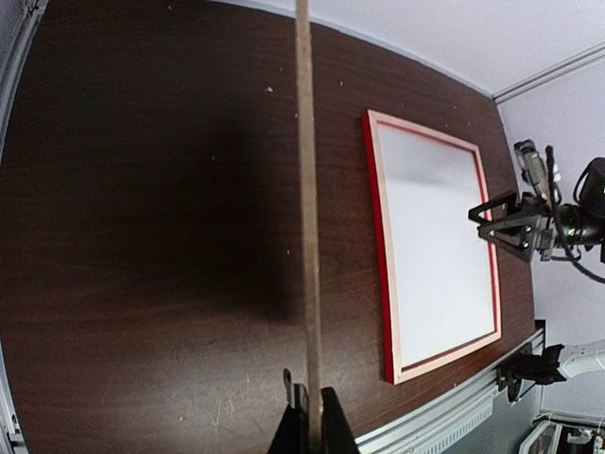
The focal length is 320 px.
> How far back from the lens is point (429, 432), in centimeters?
47.8 cm
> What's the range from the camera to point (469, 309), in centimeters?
56.1 cm
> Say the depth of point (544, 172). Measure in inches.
12.4 in
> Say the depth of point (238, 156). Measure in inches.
15.4 in
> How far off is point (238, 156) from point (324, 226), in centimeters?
14.9 cm
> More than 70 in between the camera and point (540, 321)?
No
